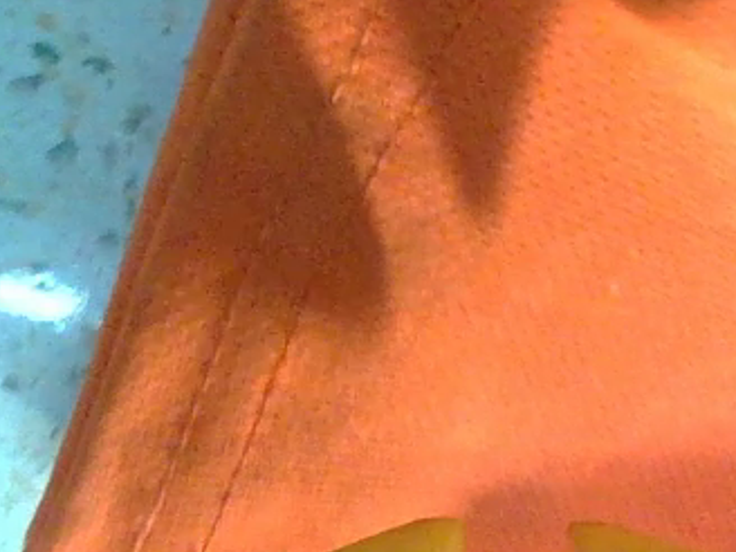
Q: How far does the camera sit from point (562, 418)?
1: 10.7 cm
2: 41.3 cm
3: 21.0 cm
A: 1
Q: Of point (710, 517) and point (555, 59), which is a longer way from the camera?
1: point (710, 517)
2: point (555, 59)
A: 1
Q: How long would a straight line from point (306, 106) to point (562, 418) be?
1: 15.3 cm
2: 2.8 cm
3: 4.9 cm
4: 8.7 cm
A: 3
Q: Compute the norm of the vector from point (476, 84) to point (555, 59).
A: 0.8 cm
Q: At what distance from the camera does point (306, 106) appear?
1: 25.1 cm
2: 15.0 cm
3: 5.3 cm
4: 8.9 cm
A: 4
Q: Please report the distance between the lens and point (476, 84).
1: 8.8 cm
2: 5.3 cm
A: 1
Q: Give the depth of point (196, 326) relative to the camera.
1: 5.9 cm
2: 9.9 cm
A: 2
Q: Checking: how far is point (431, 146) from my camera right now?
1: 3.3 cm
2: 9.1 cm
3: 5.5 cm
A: 2
